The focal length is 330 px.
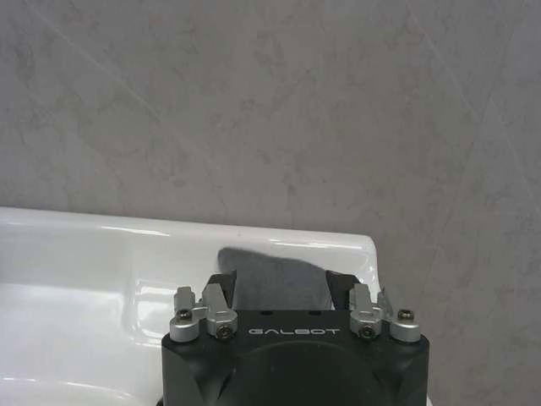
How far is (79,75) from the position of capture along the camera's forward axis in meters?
0.255

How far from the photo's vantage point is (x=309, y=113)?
270mm

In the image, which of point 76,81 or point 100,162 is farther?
point 100,162

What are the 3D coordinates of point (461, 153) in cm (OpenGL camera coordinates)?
(17.1, 4.6, -28.7)

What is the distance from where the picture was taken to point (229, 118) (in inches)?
10.66

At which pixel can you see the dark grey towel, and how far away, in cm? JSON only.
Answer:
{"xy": [278, 280], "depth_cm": 27.6}

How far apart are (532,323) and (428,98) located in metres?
0.296

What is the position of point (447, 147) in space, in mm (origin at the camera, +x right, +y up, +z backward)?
(158, 51, -285)

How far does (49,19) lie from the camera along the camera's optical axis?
0.238m

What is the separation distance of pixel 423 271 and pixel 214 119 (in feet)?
0.846

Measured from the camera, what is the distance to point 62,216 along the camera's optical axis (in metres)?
0.295

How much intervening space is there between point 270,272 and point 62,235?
0.608 ft

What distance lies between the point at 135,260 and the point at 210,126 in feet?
0.440

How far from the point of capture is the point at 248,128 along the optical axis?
0.902 ft

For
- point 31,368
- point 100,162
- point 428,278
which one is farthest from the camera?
point 428,278

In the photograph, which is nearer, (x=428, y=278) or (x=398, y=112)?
(x=398, y=112)

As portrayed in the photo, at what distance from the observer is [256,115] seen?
270mm

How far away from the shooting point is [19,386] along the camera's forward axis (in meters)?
0.230
